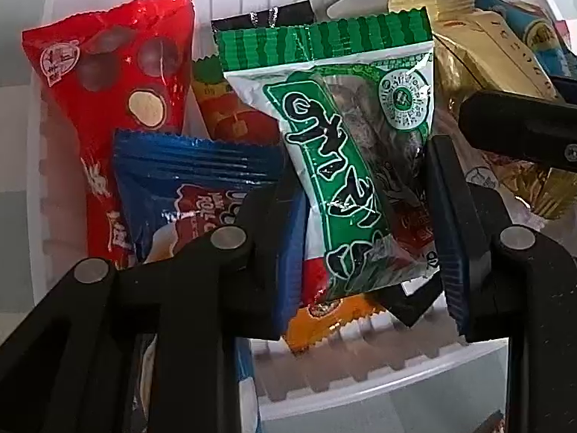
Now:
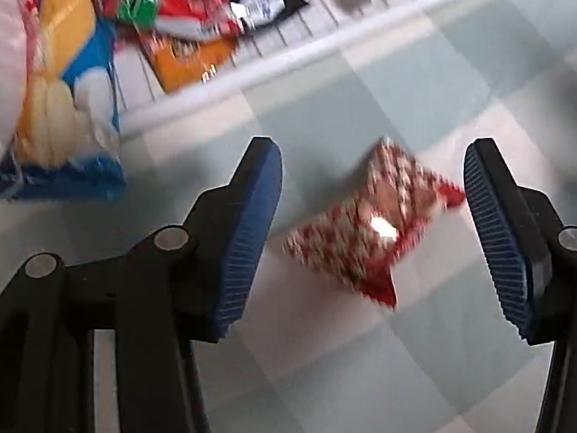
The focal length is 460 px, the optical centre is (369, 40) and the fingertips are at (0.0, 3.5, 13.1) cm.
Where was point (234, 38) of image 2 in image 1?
[378, 297]
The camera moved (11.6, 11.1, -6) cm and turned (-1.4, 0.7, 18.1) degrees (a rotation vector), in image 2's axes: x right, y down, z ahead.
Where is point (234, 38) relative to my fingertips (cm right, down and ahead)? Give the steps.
Same point in image 1: (378, 297)
Lens distortion: too large to triangulate
Depth by eye: about 25.3 cm
Right of the camera: about -7.7 cm
Down from the camera: about -0.1 cm
From the fingertips = (right, down, depth) - fingertips = (-7.7, -0.1, 25.3) - (0.0, 3.5, 13.1) = (-7.7, -3.6, 12.2) cm
Would closing now pinch that exact spot? no
